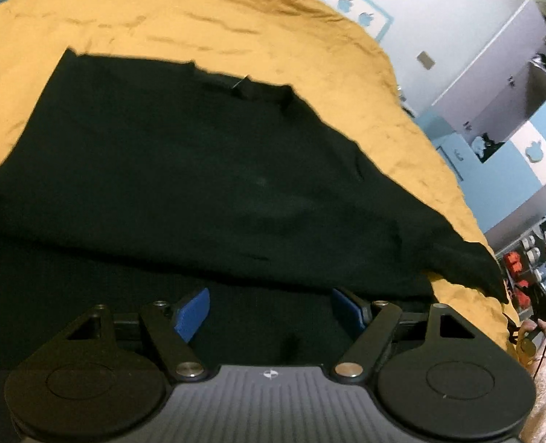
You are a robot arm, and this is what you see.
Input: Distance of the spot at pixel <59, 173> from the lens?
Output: 6 inches
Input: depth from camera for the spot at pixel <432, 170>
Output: 28 inches
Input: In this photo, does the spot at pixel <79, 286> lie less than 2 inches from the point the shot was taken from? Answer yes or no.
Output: no
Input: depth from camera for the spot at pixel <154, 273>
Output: 7 inches
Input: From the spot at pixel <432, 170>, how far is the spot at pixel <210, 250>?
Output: 30 inches
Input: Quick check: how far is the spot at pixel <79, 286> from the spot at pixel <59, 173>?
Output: 4 inches
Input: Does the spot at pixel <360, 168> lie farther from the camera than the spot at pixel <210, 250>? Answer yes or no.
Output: yes
